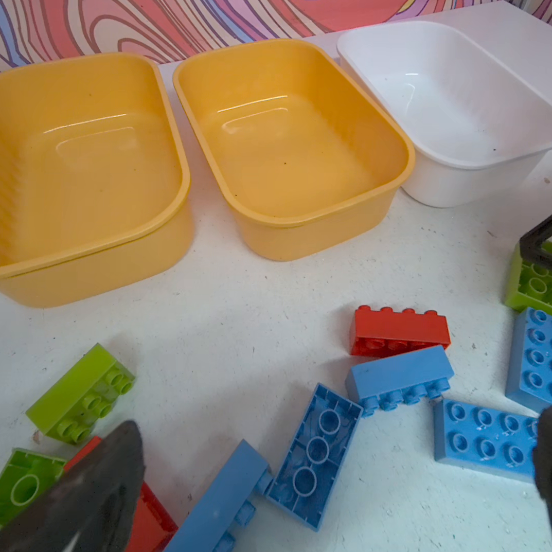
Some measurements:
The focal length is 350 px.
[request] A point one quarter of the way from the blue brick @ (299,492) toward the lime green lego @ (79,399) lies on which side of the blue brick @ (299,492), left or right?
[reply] left
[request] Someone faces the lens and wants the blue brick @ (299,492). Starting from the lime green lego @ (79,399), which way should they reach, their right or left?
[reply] left
